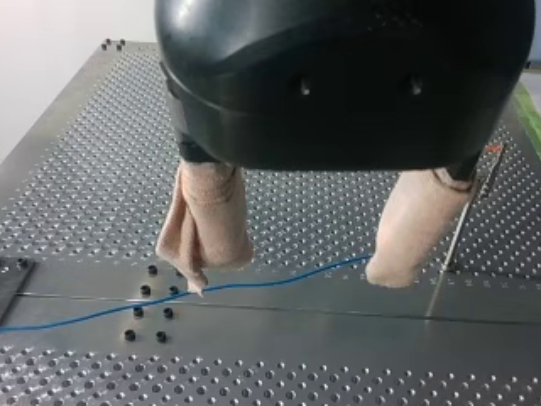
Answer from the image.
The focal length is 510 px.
Query: If I drew a straight line from the spot at (513, 305) to the spot at (261, 186), how long would it be in millimeters? Reply in plain English.
Result: About 346 millimetres apart.
Query: What distance is there between the spot at (322, 301) and the spot at (261, 235) in millimeters? Reply in plain English.
Result: roughly 125 millimetres
Query: Which object has the greater depth, the spot at (261, 186) or the spot at (161, 303)? Reply in plain English.
Result: Probably the spot at (261, 186).
Query: For this image, determine the depth of the spot at (352, 291). Give it in millimeters. Reply in plain English.
Result: The depth is 558 millimetres.
